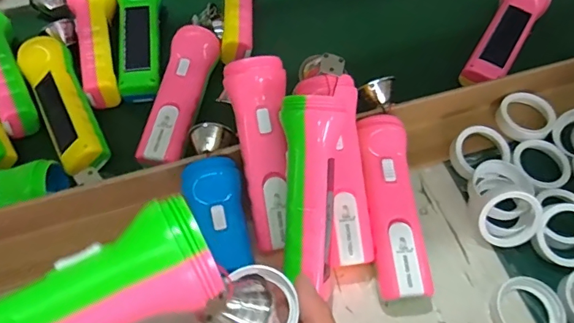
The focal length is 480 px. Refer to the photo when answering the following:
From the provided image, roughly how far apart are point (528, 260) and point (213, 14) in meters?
0.41

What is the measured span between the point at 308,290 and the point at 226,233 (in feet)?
0.36

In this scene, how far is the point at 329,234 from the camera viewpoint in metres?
0.39

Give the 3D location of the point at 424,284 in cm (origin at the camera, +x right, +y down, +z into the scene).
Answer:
(10.9, 9.7, 38.0)

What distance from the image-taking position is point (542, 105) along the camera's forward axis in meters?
0.49

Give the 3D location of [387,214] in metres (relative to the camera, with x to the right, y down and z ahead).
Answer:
(0.084, 0.044, 0.402)

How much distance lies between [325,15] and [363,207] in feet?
0.96

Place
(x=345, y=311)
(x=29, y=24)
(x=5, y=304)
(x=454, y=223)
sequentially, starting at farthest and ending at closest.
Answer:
(x=29, y=24) → (x=454, y=223) → (x=345, y=311) → (x=5, y=304)

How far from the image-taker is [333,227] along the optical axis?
389 millimetres

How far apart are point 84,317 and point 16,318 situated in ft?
0.08

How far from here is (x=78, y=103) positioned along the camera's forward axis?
0.48 m

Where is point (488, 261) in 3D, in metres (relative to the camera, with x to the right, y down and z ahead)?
(0.175, 0.087, 0.419)

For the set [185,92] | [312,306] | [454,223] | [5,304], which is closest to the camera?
[5,304]

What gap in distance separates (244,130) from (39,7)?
1.169 ft

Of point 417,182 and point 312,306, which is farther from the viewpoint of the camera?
point 417,182

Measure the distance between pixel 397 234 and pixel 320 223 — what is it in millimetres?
75

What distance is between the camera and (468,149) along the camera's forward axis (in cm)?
47.9

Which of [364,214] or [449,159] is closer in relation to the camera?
[364,214]

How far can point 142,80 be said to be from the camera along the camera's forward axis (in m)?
0.50

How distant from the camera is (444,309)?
0.40 meters

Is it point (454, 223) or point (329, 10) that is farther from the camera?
point (329, 10)

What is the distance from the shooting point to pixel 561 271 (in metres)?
0.42

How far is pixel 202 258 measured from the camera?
0.673 feet
